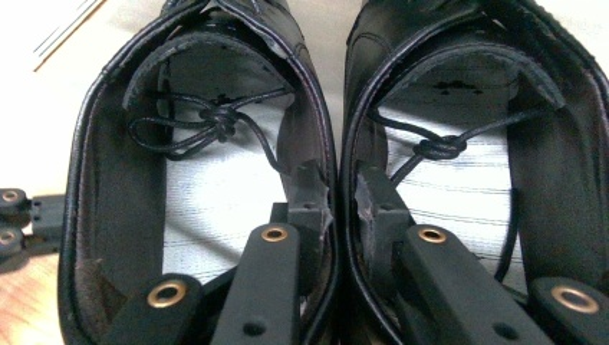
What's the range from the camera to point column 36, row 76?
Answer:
It's roughly 291mm from the lens.
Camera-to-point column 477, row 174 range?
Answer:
That's 198mm.
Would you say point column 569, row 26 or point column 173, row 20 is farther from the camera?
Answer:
It's point column 569, row 26.
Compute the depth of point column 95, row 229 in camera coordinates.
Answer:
The camera is 116mm from point column 95, row 229.
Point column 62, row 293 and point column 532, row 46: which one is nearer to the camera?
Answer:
Point column 62, row 293 is closest.
